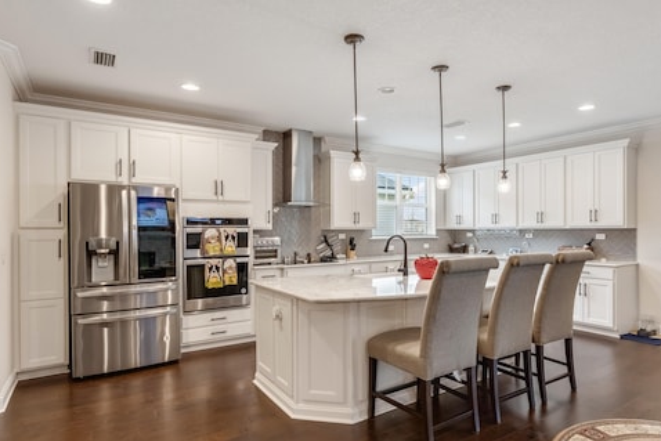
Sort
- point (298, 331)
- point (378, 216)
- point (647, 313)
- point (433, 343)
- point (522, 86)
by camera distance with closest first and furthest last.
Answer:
point (433, 343) < point (298, 331) < point (522, 86) < point (647, 313) < point (378, 216)

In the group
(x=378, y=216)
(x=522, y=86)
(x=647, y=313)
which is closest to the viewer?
(x=522, y=86)

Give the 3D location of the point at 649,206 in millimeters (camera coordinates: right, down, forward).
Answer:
(4059, -173, 5220)

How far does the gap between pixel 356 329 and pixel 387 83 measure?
2312mm

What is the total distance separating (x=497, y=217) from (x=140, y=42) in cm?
550

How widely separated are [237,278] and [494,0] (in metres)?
3.67

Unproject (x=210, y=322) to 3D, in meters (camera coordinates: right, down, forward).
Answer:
(-1.30, 1.13, 4.71)

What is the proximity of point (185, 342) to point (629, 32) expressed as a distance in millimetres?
4762

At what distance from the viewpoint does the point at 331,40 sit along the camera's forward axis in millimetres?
3089

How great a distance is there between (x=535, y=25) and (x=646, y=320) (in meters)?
4.39

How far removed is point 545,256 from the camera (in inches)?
112

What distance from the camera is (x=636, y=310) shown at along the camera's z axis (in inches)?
207

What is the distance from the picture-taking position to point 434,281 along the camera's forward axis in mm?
2424

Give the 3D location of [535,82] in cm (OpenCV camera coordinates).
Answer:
(190, -127, 387)

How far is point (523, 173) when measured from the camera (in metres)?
6.27

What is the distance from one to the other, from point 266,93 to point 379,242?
328cm

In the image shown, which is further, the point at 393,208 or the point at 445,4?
the point at 393,208

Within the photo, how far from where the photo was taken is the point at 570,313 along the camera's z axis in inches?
131

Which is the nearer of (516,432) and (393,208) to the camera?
(516,432)

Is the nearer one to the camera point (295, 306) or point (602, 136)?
point (295, 306)

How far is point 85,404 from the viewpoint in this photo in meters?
3.29

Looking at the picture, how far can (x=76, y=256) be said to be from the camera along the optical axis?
3.90 metres

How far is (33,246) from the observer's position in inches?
152
